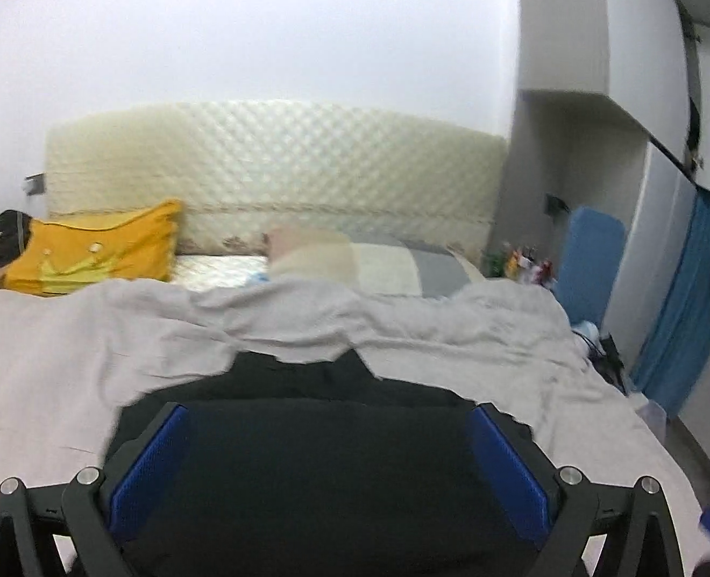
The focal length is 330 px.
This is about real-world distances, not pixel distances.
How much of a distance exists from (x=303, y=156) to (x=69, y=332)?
0.846 m

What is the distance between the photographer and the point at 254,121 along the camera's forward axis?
937 mm

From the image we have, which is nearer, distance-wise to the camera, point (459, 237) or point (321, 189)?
point (321, 189)

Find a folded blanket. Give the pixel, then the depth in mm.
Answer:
(390, 264), 899 mm

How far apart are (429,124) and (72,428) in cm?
126.8

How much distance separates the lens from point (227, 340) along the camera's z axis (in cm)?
58.3

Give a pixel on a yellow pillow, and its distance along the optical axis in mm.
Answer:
[100,254], 766 mm

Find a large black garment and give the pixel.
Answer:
[326,463]

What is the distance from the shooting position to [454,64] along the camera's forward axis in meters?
1.038

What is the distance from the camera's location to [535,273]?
132.5cm

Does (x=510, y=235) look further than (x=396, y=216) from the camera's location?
Yes

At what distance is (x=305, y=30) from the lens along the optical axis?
0.888 metres

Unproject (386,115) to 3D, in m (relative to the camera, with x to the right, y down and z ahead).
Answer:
(0.114, -0.587, 1.013)

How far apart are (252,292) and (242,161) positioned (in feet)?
1.839

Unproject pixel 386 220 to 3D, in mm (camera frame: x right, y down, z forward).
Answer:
(112, -240, 1148)

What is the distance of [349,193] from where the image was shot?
1088mm

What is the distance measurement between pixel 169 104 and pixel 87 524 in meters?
1.172

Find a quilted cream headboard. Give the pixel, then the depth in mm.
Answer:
[277,162], 1005 mm

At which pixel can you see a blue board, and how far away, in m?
[589,264], 0.925 m

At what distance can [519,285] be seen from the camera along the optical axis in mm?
919

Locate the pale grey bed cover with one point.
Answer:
(41, 367)

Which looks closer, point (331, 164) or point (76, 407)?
point (76, 407)

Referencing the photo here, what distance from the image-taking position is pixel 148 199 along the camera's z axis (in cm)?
93.1
